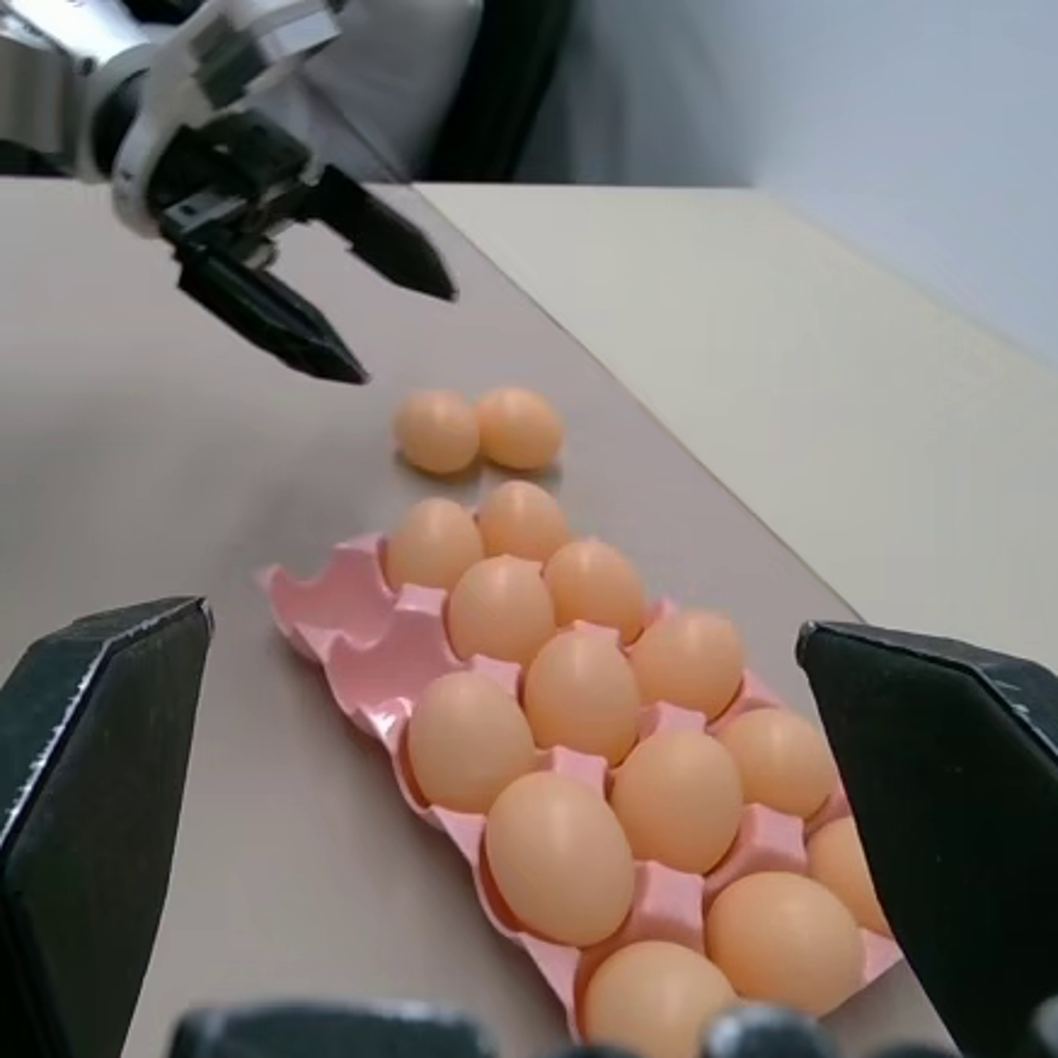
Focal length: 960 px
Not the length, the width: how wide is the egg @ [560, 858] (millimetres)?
About 38 mm.

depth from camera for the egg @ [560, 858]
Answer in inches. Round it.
About 10 in.

